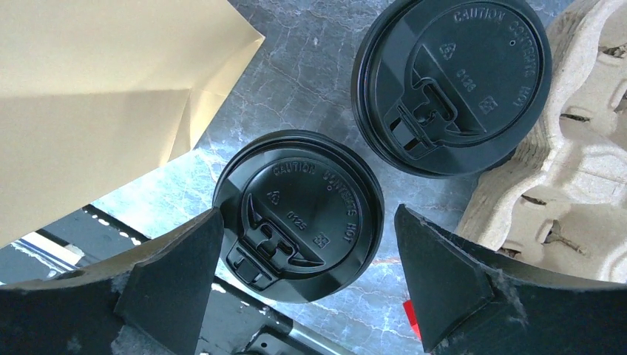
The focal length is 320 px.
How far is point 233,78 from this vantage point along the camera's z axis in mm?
248

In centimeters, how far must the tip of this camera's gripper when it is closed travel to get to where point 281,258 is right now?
2.5

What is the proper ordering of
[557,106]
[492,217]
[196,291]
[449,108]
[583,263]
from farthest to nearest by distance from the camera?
1. [583,263]
2. [492,217]
3. [557,106]
4. [449,108]
5. [196,291]

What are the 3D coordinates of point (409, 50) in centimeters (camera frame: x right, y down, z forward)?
(4.1, -5.4, 13.4)

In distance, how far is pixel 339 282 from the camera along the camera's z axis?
15.6 cm

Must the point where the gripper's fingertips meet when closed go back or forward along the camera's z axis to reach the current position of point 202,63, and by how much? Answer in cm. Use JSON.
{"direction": "forward", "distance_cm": 3.7}

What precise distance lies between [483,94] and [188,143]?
21.1 cm

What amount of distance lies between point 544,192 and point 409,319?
15.7 centimetres

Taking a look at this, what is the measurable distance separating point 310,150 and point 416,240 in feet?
0.187

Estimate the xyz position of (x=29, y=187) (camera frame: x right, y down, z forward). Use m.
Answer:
(-0.091, 0.003, 0.102)

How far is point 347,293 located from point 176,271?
0.785ft

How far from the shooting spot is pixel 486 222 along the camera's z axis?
8.28 inches

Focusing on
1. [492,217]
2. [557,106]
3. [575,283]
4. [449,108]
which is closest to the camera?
[575,283]

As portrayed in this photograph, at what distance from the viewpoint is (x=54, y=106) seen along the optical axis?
95 millimetres

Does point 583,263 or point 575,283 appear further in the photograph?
point 583,263

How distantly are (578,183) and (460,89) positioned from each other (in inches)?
4.84

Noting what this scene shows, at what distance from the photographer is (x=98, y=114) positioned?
0.119m

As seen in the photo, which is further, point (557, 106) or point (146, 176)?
point (146, 176)

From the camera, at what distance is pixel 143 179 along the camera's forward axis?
27.8 cm

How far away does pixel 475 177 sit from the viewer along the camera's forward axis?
272 mm

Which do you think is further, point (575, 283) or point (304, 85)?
point (304, 85)

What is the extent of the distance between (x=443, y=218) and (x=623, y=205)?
0.117 metres

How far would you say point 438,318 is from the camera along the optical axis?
0.326 feet

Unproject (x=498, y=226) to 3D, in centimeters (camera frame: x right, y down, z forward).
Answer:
(12.1, 3.1, 20.6)

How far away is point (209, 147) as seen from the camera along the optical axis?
0.269m

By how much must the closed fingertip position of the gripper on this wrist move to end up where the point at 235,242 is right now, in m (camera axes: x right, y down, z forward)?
(-0.035, 0.013, 0.002)

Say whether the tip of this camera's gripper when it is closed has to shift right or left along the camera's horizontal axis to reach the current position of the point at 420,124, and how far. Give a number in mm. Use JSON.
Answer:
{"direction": "right", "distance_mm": 50}
